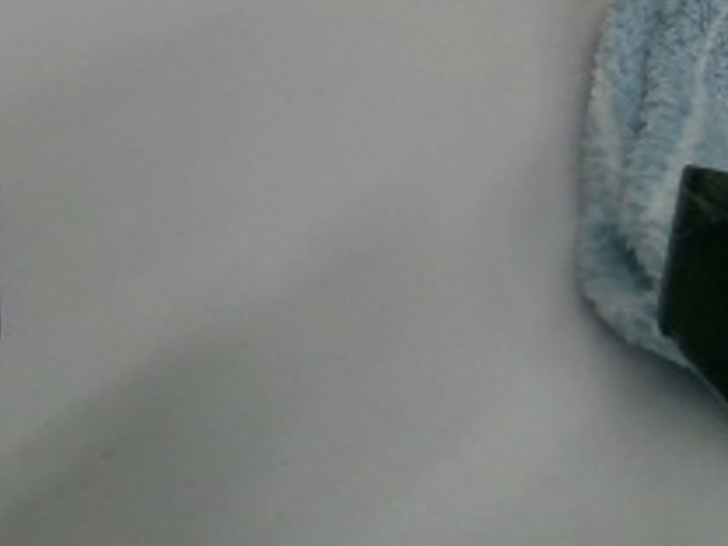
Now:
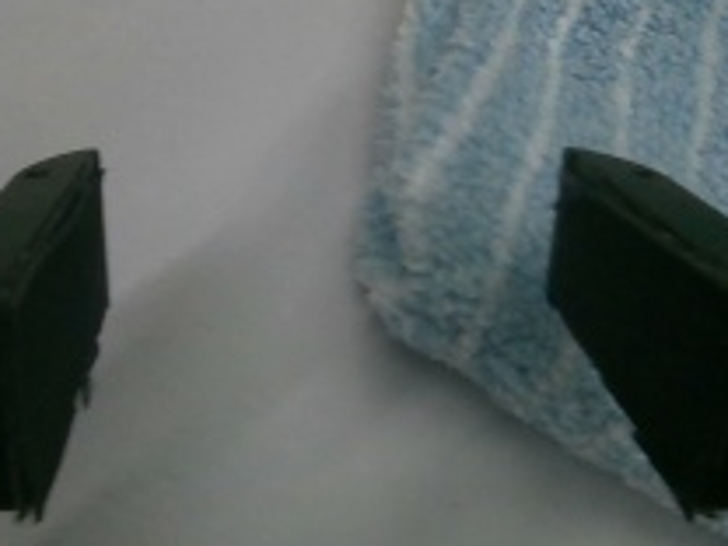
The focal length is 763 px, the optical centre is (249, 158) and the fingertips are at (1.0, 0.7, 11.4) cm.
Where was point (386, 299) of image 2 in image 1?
[629, 307]
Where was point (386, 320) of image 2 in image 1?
[626, 327]
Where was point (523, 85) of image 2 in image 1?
[721, 135]
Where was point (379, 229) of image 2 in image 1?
[604, 253]
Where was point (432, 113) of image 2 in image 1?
[654, 155]
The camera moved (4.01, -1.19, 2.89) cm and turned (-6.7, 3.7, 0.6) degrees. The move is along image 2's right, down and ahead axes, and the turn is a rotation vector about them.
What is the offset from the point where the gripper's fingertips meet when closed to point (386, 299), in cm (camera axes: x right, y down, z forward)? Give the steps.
Match in image 1: (629, 307)
Lens distortion: small
With the camera's turn undone = (629, 307) rotated by (6.7, -3.7, -0.6) degrees = (565, 210)
Disparity in x = 565 - 386 = 179 px
Pixels from centre = 565 - 249 = 316 px
Depth = (focal length × move right - pixels from centre × move ahead) / disparity = (763 × 4.01 - 316 × 2.89) / 179 = (3059.63 - 913.24) / 179 = 2146.39 / 179 = 12.0 cm
Right of the camera = (x - centre x) × depth / focal length = (386 - 249) × 12.0 / 763 = 2.2 cm
Down from the camera = (y - centre y) × depth / focal length = (299 - 158) × 12.0 / 763 = 2.2 cm
Offset = (right, down, depth) - fingertips = (2.2, 2.2, 12.0) - (1.0, 0.7, 11.4) = (1.2, 1.5, 0.6) cm
Between the fingers? maybe
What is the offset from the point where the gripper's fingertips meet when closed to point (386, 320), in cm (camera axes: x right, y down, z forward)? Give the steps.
Match in image 1: (626, 327)
Lens distortion: small
With the camera's turn undone = (626, 327) rotated by (6.7, -3.7, -0.6) degrees = (562, 228)
Disparity in x = 562 - 386 = 176 px
Pixels from centre = 562 - 249 = 313 px
Depth = (focal length × move right - pixels from centre × move ahead) / disparity = (763 × 4.01 - 313 × 2.89) / 176 = (3059.63 - 904.57) / 176 = 2155.06 / 176 = 12.2 cm
Right of the camera = (x - centre x) × depth / focal length = (386 - 249) × 12.2 / 763 = 2.2 cm
Down from the camera = (y - centre y) × depth / focal length = (320 - 158) × 12.2 / 763 = 2.6 cm
Offset = (right, down, depth) - fingertips = (2.2, 2.6, 12.2) - (1.0, 0.7, 11.4) = (1.2, 1.9, 0.8) cm
Between the fingers? no
